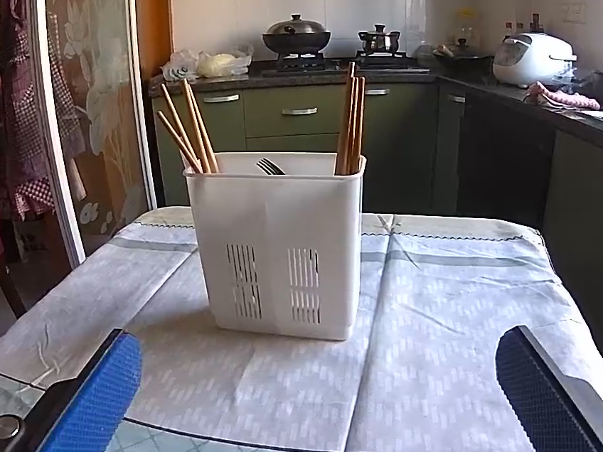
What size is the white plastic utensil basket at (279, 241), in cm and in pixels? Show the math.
Physical size ≈ 16.2 cm
Edge pixels: (267, 332), (276, 152)
Apparent size = √((276 - 267)² + (332 - 152)²) = 180 px
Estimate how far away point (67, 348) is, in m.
0.37
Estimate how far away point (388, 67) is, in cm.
193.4
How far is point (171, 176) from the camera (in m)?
1.88
